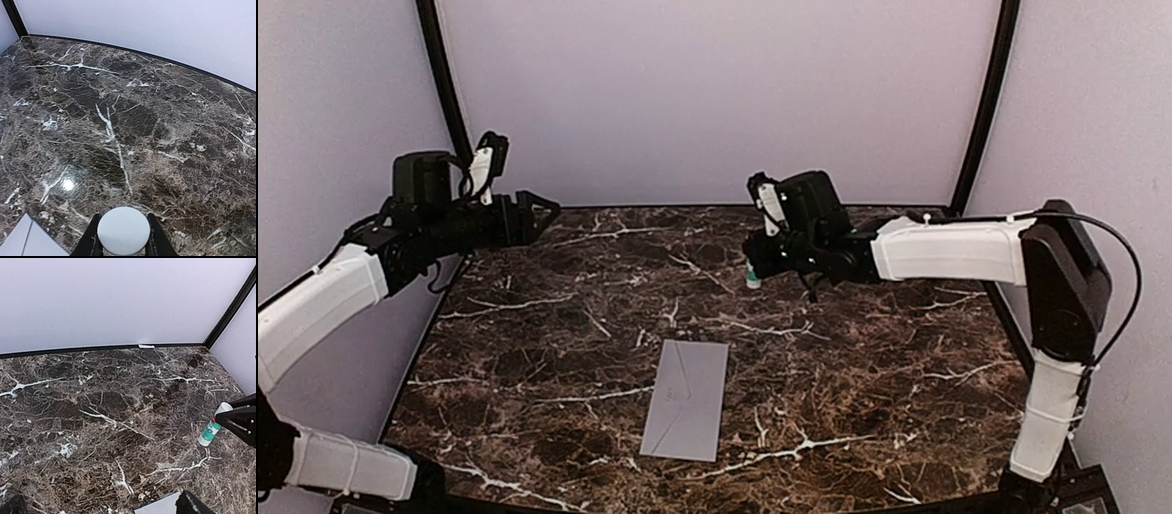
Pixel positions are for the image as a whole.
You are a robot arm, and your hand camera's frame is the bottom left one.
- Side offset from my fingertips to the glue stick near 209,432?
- 19.1 centimetres to the right
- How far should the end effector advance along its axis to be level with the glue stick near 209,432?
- 23.4 centimetres
